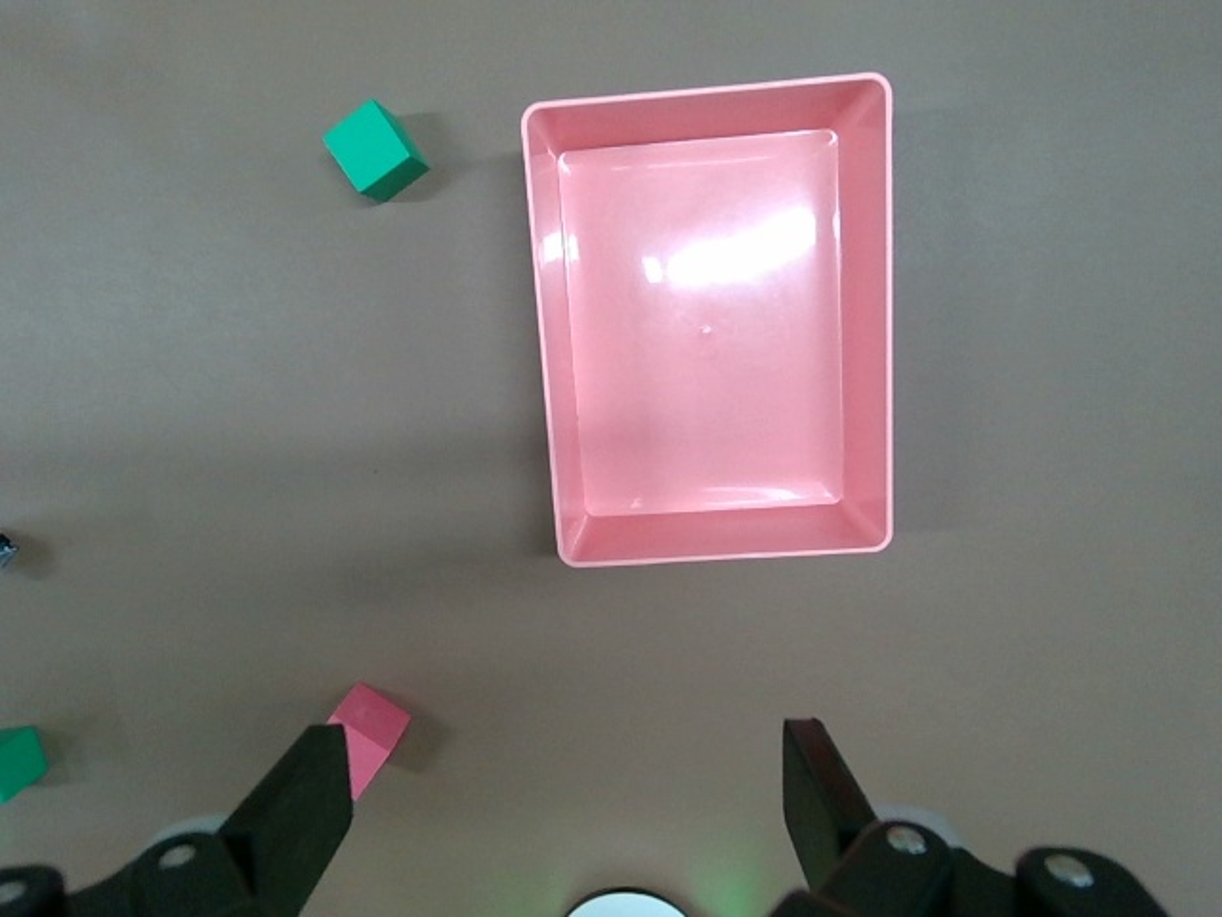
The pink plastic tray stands 3.3 inches high.
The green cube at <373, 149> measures 2.1 inches across.
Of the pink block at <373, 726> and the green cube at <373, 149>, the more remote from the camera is the pink block.
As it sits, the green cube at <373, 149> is 2.1 inches tall.
